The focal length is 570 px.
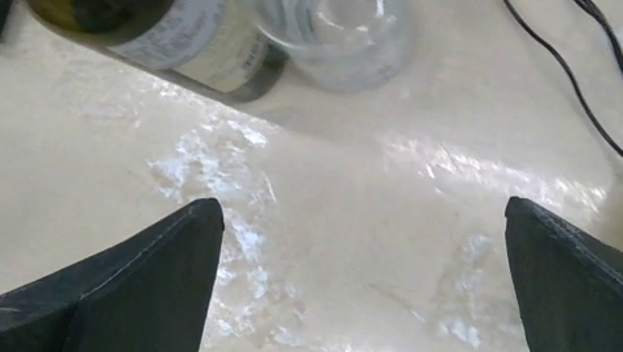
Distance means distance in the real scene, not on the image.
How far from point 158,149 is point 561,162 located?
290mm

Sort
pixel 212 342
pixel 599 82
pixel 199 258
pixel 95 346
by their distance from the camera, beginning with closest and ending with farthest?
pixel 95 346 → pixel 199 258 → pixel 599 82 → pixel 212 342

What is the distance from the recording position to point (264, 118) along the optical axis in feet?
1.37

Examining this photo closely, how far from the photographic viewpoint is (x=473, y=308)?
386 mm

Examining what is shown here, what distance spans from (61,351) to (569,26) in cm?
38.6

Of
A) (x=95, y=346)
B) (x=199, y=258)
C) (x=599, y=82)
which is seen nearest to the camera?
(x=95, y=346)

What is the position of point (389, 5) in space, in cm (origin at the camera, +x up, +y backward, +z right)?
(8.7, -28.3, 4.0)

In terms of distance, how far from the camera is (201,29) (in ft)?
0.90

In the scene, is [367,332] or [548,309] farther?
[367,332]

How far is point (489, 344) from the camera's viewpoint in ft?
1.26

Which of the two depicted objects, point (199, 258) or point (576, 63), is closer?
point (199, 258)

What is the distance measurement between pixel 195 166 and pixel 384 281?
16.1cm

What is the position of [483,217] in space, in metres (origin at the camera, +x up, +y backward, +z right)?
(-0.028, -0.386, 0.118)

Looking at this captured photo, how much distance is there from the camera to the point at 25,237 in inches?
17.93

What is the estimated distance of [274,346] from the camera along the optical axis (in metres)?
0.41

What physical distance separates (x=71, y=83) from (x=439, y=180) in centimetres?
28.8

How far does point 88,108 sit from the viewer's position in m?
0.45

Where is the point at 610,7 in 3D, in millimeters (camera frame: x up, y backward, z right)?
(117, -370, 207)

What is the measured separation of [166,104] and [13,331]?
380 mm

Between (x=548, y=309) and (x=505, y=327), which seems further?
(x=505, y=327)

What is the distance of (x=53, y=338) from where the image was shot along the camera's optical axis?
7.5cm

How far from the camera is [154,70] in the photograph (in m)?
0.29

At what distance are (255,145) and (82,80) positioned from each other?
0.15 m
